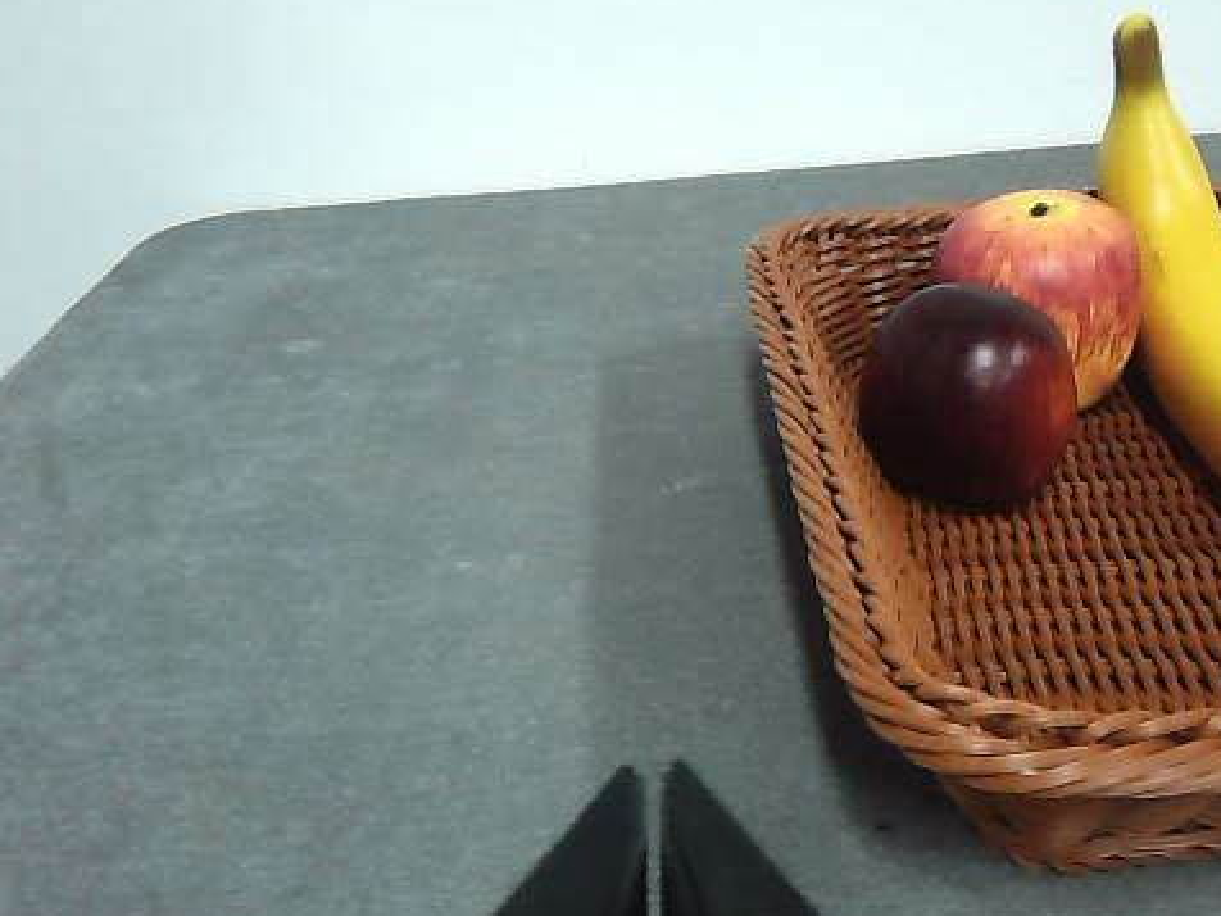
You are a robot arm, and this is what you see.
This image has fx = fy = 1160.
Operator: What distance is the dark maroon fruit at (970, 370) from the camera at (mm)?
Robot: around 327 millimetres
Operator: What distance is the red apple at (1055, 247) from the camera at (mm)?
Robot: around 366 millimetres
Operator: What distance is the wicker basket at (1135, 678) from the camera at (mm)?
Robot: around 291 millimetres
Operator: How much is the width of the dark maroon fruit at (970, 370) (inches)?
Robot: around 2.4 inches
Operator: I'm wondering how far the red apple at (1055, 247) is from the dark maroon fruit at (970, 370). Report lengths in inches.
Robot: around 2.7 inches
